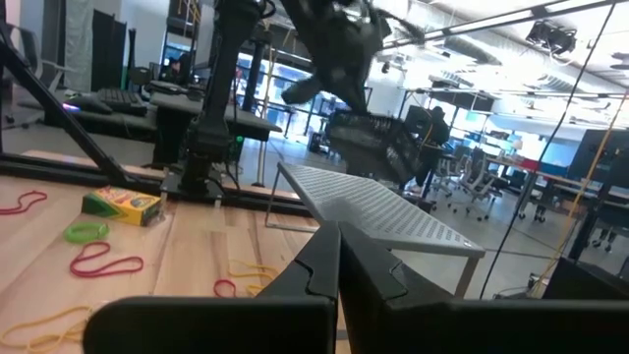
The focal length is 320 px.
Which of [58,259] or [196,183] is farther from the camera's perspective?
[196,183]

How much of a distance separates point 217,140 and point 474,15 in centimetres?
476.3

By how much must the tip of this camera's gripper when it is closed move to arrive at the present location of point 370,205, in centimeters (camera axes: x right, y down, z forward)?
(7.7, 1.9, 37.4)

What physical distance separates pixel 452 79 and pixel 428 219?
17.048 ft

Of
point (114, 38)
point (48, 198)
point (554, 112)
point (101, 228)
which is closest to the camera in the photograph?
point (101, 228)

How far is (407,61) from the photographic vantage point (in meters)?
4.92

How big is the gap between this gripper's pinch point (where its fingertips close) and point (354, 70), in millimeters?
352

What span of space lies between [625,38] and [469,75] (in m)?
1.77

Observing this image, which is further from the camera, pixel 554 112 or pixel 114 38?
pixel 554 112

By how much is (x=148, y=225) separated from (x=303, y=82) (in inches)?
13.71

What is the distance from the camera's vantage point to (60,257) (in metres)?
0.39

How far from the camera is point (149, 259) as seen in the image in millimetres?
438

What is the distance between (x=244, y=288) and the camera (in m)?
0.43

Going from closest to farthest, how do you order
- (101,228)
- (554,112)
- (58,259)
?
1. (58,259)
2. (101,228)
3. (554,112)

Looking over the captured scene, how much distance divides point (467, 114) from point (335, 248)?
18.588 feet

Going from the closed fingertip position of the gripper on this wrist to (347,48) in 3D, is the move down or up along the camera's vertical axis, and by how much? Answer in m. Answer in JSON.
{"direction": "up", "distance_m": 0.180}

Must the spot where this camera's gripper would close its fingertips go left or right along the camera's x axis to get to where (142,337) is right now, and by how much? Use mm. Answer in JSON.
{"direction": "left", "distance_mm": 29}

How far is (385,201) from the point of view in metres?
0.54

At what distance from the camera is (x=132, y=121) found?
1005 mm

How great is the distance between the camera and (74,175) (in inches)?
23.77

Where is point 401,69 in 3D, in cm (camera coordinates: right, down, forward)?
(137.7, -170.1, 489.1)

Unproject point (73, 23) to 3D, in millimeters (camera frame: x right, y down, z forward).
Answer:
(-2753, -1809, 3640)

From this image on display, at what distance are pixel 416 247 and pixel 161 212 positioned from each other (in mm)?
451

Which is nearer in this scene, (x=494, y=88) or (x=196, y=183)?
(x=196, y=183)

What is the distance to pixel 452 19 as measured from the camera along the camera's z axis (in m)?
4.34

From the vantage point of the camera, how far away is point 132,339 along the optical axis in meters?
0.03

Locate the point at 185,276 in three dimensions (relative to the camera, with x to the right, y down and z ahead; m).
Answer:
(-0.168, 0.129, 0.422)
